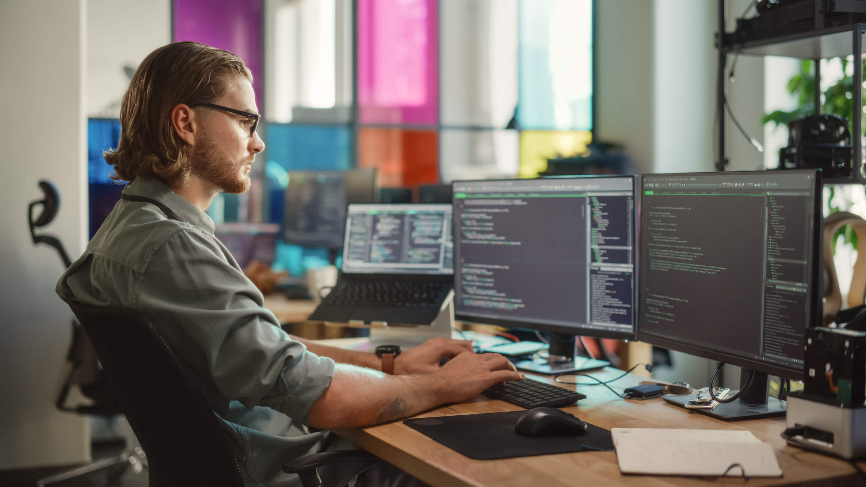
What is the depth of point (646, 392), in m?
1.478
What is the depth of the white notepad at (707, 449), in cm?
105.3
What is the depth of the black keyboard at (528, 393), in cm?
145.7
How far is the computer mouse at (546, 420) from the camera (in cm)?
119.6
